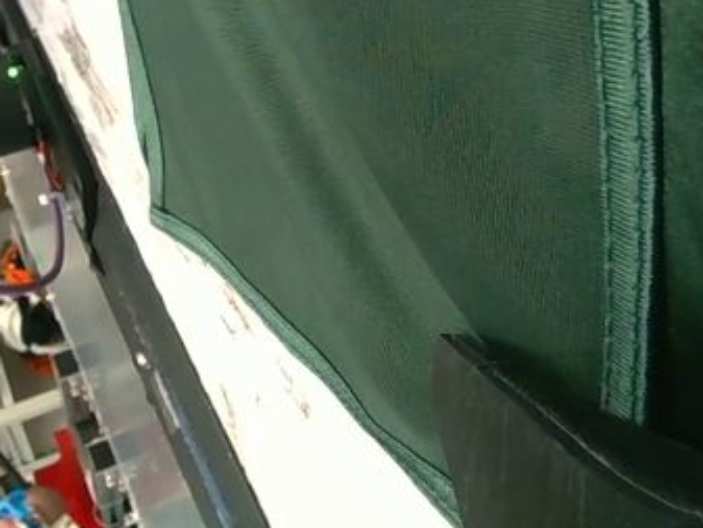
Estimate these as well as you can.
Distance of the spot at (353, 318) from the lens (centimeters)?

18.3 cm.

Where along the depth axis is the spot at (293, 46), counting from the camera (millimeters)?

164 mm.

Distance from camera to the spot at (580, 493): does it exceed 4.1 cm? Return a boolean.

True

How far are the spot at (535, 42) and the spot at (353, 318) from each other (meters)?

0.091 m.

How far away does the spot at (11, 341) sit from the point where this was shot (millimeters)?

2164 mm.

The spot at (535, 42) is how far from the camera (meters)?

0.105 m.

